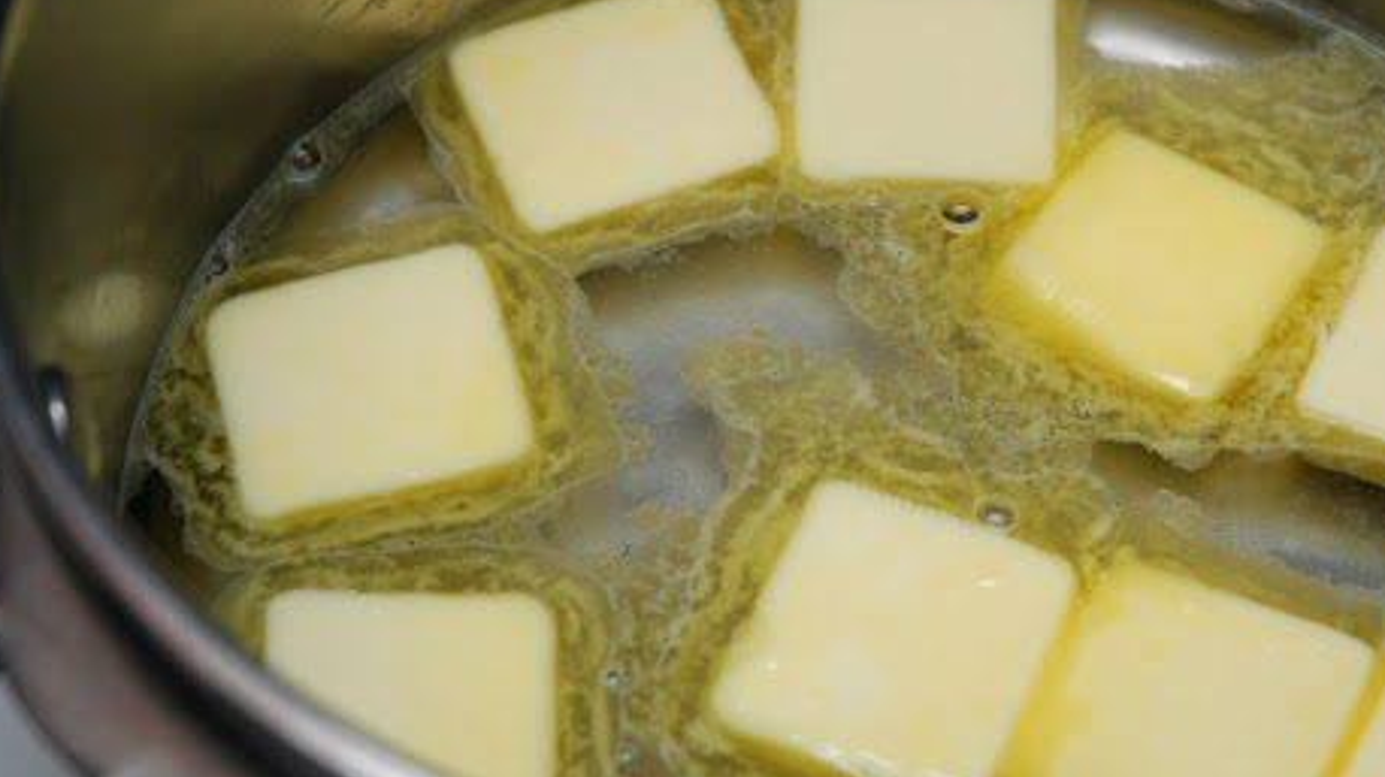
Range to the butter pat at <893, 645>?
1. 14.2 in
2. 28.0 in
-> 1
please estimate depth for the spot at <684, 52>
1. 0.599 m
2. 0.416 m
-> 2
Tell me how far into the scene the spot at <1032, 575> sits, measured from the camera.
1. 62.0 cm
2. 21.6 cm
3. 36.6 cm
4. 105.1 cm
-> 3
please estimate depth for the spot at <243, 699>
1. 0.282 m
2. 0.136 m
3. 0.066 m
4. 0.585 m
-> 1
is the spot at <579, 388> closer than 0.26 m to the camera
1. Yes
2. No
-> 2
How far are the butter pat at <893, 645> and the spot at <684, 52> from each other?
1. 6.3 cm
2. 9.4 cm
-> 2
